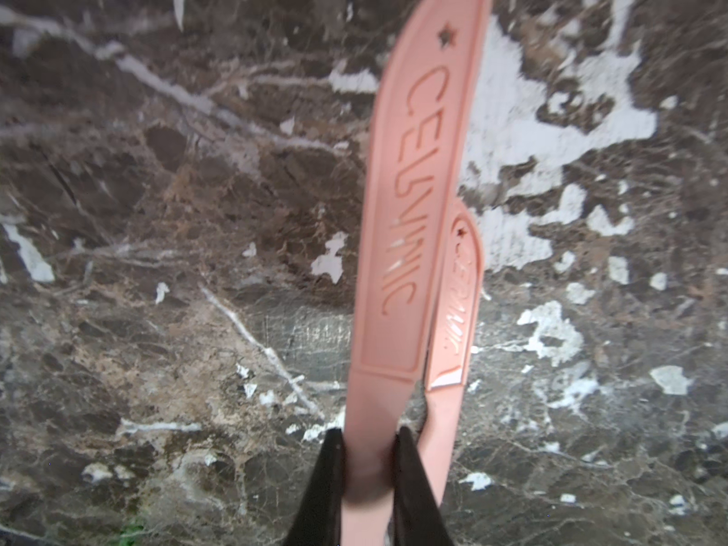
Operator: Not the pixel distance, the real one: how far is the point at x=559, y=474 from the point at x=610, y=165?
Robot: 155 mm.
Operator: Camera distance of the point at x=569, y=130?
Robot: 125 mm.
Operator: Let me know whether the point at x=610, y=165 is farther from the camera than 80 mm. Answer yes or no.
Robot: Yes.
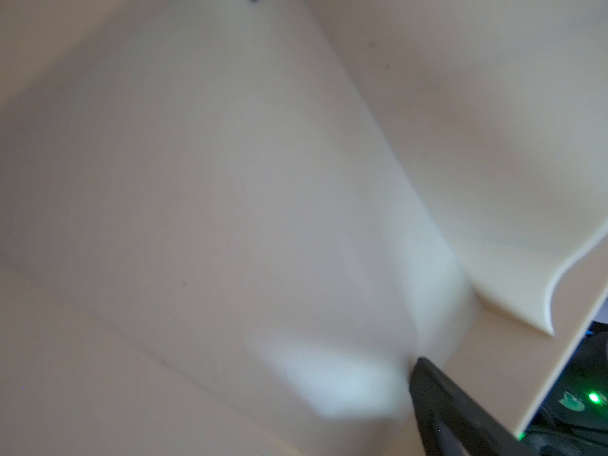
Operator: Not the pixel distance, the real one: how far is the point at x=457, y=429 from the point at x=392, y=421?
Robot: 34 mm.
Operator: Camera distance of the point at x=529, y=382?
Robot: 98 mm.
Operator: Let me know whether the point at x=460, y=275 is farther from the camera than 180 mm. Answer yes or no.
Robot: No.
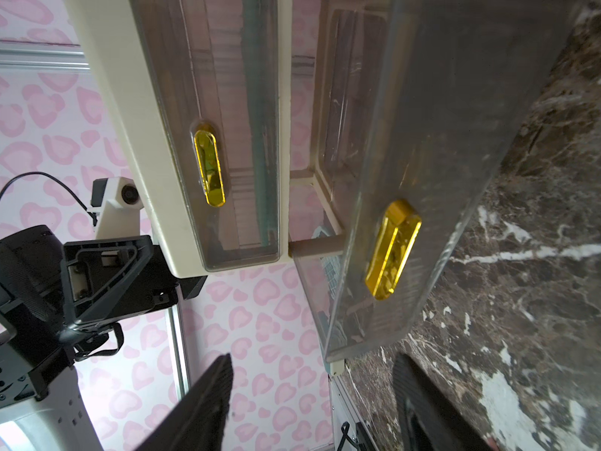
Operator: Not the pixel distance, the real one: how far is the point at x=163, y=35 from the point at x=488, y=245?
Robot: 254 mm.
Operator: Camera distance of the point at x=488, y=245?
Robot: 200 mm.
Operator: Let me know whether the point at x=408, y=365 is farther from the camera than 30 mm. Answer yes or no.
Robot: Yes.
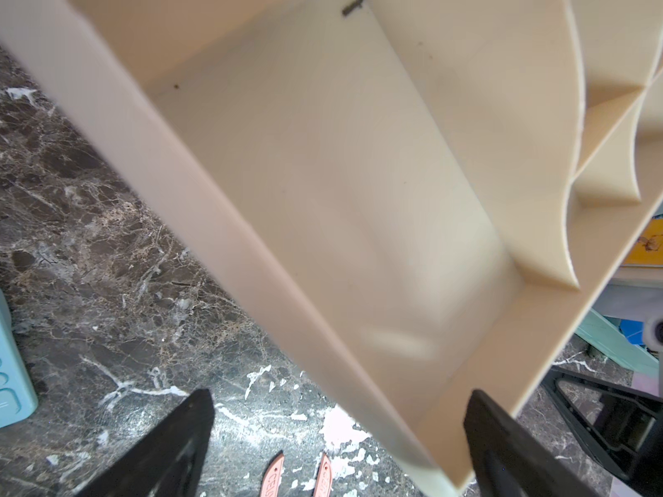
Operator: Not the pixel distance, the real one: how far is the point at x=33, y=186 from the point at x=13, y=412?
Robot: 184 mm.
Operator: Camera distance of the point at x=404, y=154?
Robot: 108 mm.
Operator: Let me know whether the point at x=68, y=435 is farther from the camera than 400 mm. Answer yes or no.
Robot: No.
